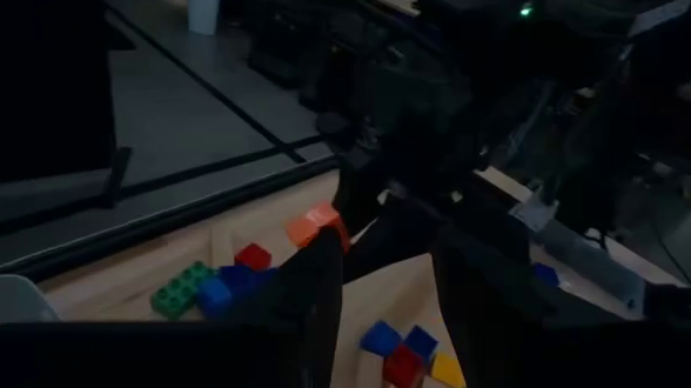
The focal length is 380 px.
Looking down the gripper's axis, the fingertips are behind the yellow brick at [445, 368] by 21 centimeters.
In its own frame, the gripper should go toward the yellow brick at [445, 368] by 8 centimeters to the right and 27 centimeters down.
The gripper-frame vertical offset from the gripper line to the square blue brick at [381, 340] comes out to 25 centimeters down.
The distance from the camera to the square blue brick at [381, 340] is 41 centimeters.
